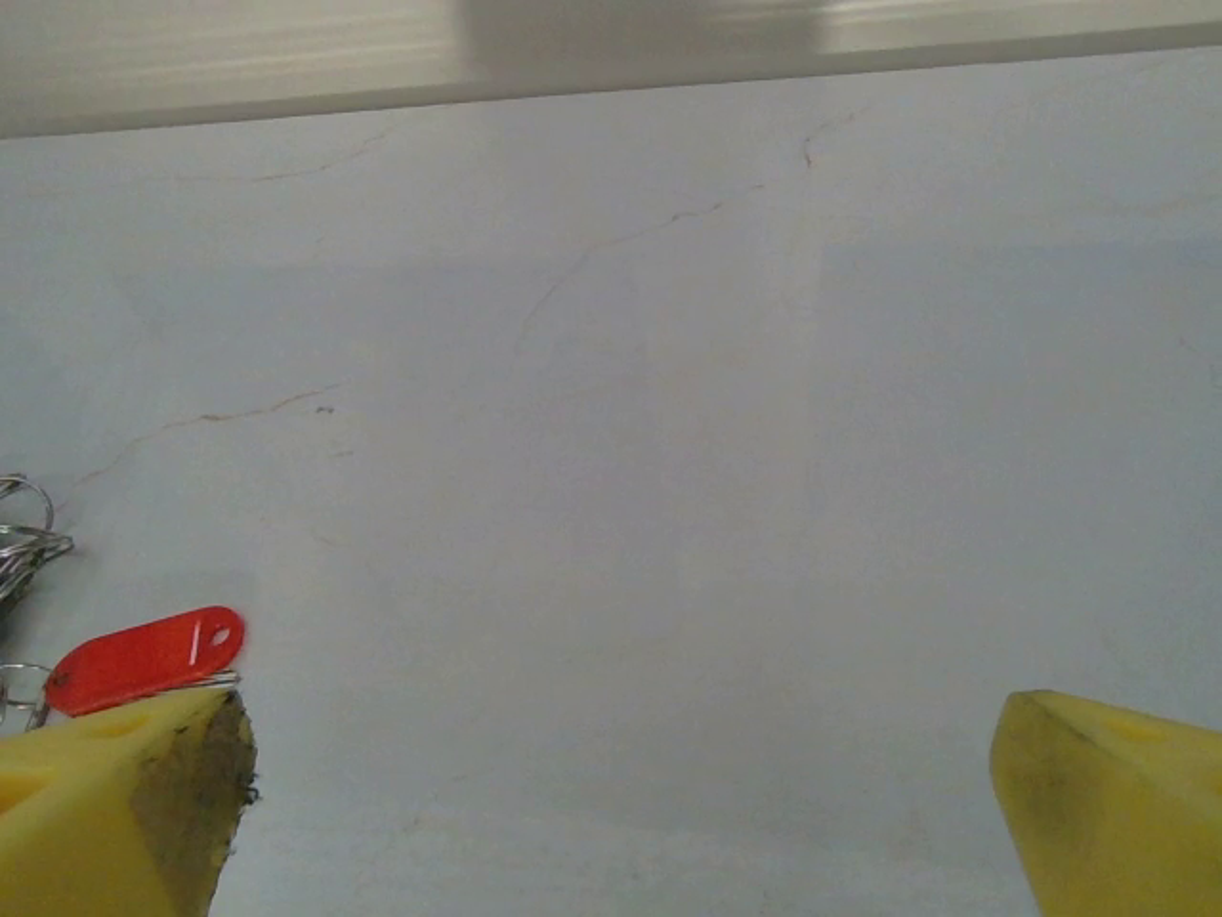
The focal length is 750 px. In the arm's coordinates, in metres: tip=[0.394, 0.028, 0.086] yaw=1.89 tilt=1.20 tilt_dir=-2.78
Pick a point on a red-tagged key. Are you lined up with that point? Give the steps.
Red-tagged key: at (146, 660)
Spot straight below the gripper: (659, 874)
Gap right in the picture: about -0.133 m
Gap up in the picture: about 0.052 m
Picture right, in the arm's axes = (cos(yaw), sin(yaw)) = (cos(1.89), sin(1.89)) = (-0.314, 0.949)
Picture up, in the arm's axes = (-sin(yaw), cos(yaw)) = (-0.949, -0.314)
Move = gap right * picture right + gap up * picture up = -0.133 * (-0.314, 0.949) + 0.052 * (-0.949, -0.314) = (-0.008, -0.143) m
Goal = tip + move = (0.394, 0.028) + (-0.008, -0.143) = (0.386, -0.115) m
Distance to move = sqrt((-0.008)^2 + (-0.143)^2) = 0.143 m
Lined up (within 0.02 m)? 0.143 >= 0.02, so no
